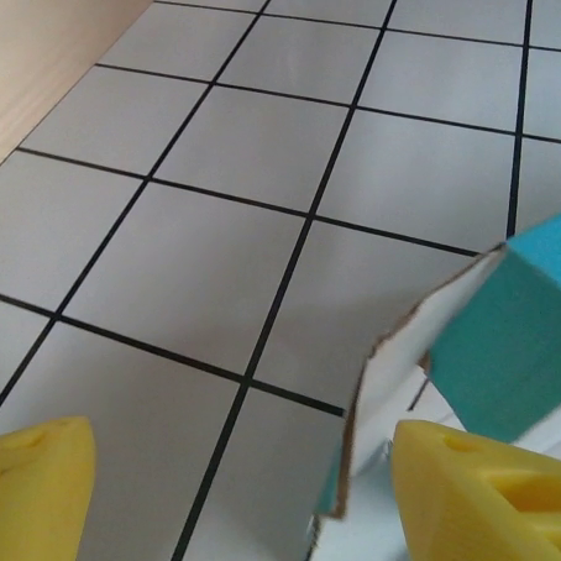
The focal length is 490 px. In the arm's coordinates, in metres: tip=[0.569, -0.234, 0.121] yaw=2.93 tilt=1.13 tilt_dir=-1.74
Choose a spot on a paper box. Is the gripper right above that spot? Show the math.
Paper box: at (522, 339)
Going straight down, the gripper lands at: (268, 541)
Gap right in the image ≈ 0.054 m
Gap up in the image ≈ 0.015 m
Image right, in the arm's axes = (cos(yaw), sin(yaw)) = (cos(2.93), sin(2.93)) = (-0.978, 0.210)
Image up, in the arm's axes = (-sin(yaw), cos(yaw)) = (-0.210, -0.978)
Move = gap right × image right + gap up × image up = 0.054 × (-0.978, 0.210) + 0.015 × (-0.210, -0.978) = (-0.056, -0.003) m
Target = tip + move = (0.569, -0.234) + (-0.056, -0.003) = (0.513, -0.237) m
Distance to move = √((-0.056)² + (-0.003)²) = 0.056 m
Lined up (within 0.02 m)? 0.056 ≥ 0.02, so no
